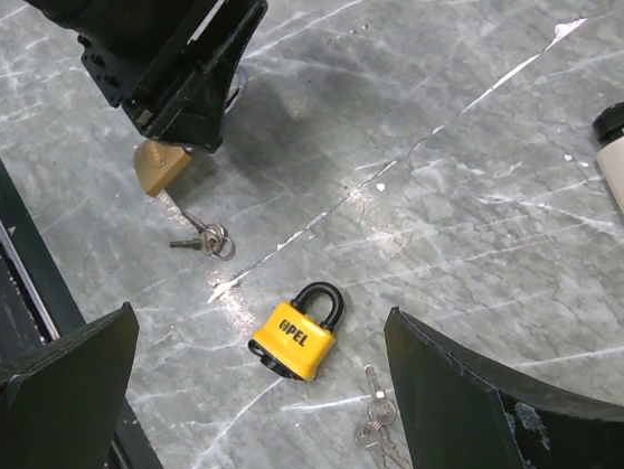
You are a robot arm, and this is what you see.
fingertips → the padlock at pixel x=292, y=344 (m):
0.145
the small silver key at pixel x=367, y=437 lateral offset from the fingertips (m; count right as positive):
0.068
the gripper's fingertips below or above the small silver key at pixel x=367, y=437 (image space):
above
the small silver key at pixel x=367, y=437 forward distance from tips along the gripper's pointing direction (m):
0.021
